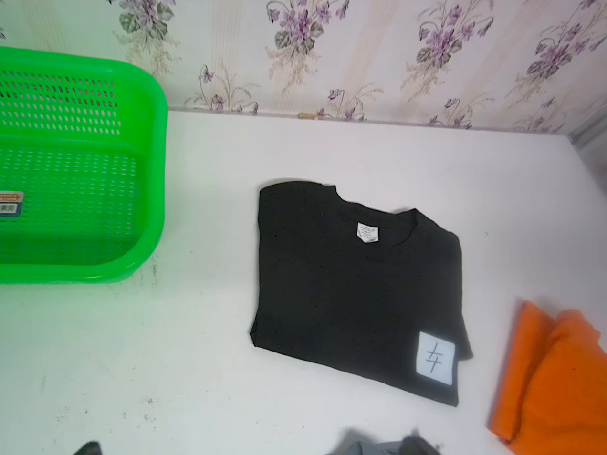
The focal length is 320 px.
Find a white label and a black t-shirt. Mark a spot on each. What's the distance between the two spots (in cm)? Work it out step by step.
White label: pixel (435, 352), depth: about 40.6 cm
Black t-shirt: pixel (359, 310), depth: about 40.7 cm
Offset in the image plane: about 10.8 cm
Depth offset = 40.7 - 40.6 = 0.1 cm
Straight-line distance = sqrt(offset in the image plane^2 + depth offset^2) = sqrt(10.8^2 + 0.1^2) = 10.8 cm
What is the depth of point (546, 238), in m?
0.53
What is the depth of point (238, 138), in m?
0.49
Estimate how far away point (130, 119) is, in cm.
41.9
